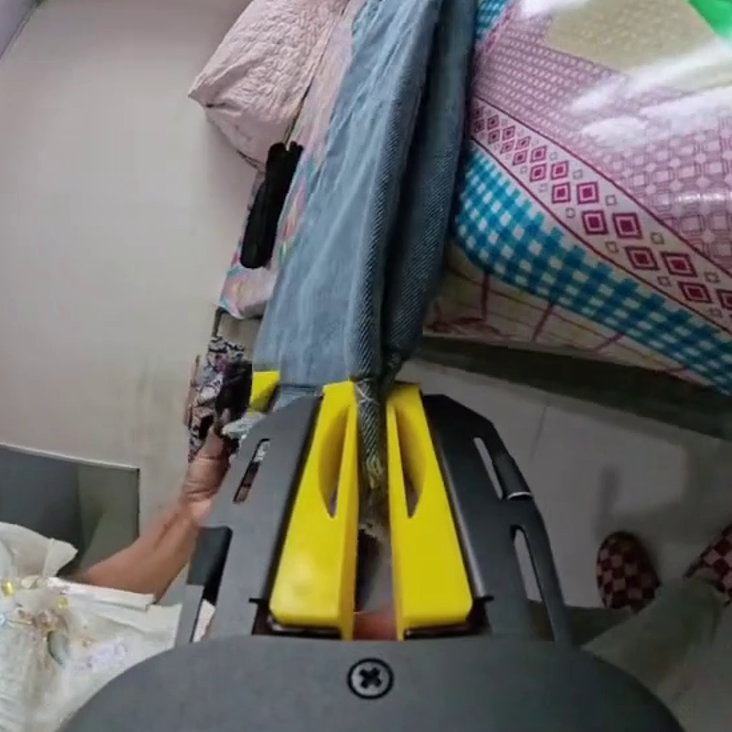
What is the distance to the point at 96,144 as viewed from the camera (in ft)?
5.659

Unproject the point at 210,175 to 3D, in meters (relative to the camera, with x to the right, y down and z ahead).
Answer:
(-0.953, -1.173, 2.059)

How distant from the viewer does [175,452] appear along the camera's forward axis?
226.5 centimetres

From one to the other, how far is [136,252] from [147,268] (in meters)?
0.118

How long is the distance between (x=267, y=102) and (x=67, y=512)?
108.22 inches

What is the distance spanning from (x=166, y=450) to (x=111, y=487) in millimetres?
466

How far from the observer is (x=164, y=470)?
7.389ft

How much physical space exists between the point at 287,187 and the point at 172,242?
1.468 metres

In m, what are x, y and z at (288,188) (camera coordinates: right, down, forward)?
(-0.212, -0.483, 0.962)

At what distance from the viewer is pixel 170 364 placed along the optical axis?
2.169 meters

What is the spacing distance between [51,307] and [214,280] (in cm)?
103.3

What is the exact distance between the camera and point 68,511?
1.960 m

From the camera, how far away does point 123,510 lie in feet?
6.979

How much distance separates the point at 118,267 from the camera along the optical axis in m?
1.939

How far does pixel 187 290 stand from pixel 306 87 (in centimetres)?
132.1

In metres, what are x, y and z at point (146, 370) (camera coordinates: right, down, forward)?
(-1.356, 0.004, 2.110)

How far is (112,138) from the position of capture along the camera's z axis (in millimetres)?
1757

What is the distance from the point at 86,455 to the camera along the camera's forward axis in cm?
201.0
